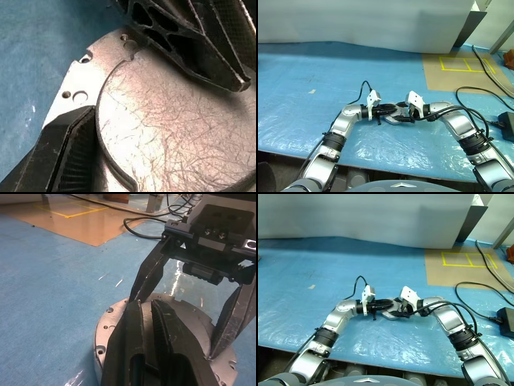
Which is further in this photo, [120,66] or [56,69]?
[56,69]

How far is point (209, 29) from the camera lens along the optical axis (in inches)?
3.32

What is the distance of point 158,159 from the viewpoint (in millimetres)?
89

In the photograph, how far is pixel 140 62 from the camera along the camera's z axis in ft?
0.34

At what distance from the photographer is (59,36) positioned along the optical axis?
6.31 inches

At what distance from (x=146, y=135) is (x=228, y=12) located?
4.3cm

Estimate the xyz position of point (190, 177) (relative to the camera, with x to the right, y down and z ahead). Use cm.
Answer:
(1.7, 2.2, 8.6)

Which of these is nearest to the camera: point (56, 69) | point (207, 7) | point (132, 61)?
point (207, 7)

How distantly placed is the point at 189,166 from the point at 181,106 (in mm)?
18

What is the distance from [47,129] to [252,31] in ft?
0.20

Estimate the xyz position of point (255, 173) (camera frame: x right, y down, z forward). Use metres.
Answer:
(0.034, 0.021, 0.085)

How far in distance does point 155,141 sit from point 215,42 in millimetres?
32

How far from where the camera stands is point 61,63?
0.15m

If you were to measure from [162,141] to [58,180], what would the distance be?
0.111 ft

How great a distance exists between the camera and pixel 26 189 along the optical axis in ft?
0.21

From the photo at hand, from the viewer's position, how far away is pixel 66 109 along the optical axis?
10.3 cm

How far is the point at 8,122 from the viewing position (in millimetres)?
140

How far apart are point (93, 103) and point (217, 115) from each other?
3.8cm

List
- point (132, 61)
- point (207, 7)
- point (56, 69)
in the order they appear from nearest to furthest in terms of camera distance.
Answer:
point (207, 7), point (132, 61), point (56, 69)

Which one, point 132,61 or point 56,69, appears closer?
point 132,61

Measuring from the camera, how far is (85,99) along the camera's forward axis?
0.10 m

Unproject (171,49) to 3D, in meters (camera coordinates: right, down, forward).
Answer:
(0.013, -0.014, 0.099)
